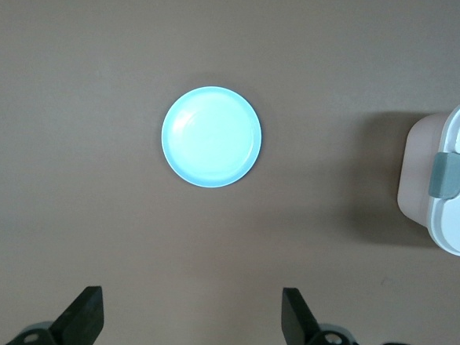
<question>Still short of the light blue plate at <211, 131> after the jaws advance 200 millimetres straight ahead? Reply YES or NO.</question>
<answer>YES</answer>
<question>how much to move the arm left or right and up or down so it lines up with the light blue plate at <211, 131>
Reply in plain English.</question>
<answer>To line the gripper up with the light blue plate at <211, 131>, it should move 10 millimetres to the right and 136 millimetres up.</answer>
